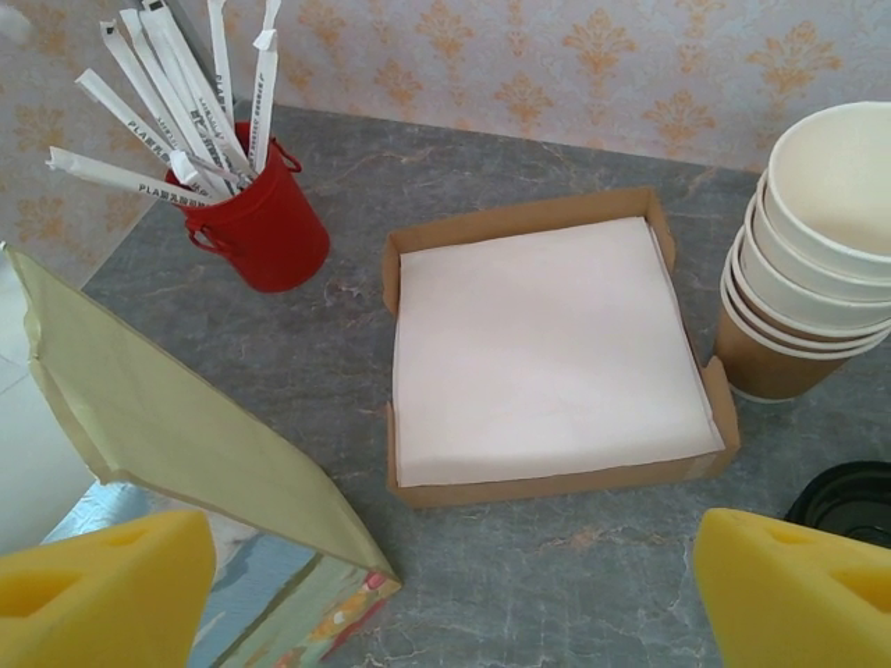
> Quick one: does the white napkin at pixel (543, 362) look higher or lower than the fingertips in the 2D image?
higher
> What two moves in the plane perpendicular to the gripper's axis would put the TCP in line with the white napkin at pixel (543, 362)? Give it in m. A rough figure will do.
right: 0.06 m / down: 0.11 m
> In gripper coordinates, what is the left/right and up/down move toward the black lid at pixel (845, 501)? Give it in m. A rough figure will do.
right: 0.21 m / down: 0.14 m
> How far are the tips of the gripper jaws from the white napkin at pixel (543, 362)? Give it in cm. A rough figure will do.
29 cm
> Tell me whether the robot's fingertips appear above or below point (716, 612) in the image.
above
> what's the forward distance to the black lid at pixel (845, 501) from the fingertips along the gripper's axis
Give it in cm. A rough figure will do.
15 cm
